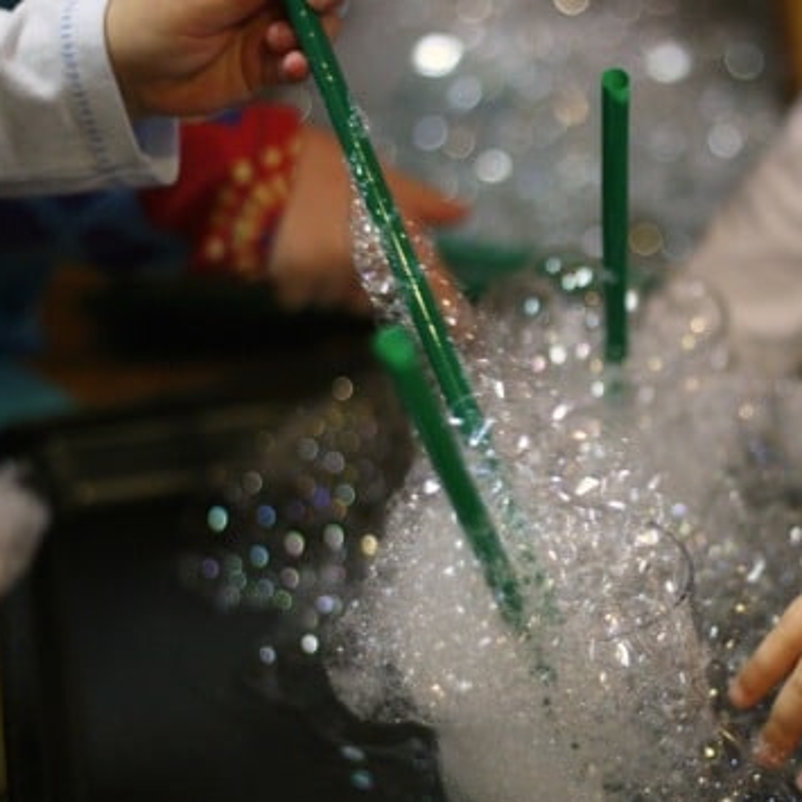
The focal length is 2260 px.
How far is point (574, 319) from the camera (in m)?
0.912
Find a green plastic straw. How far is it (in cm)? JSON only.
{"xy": [450, 468], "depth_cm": 71.1}
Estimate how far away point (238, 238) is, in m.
1.014
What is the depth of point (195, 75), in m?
0.816
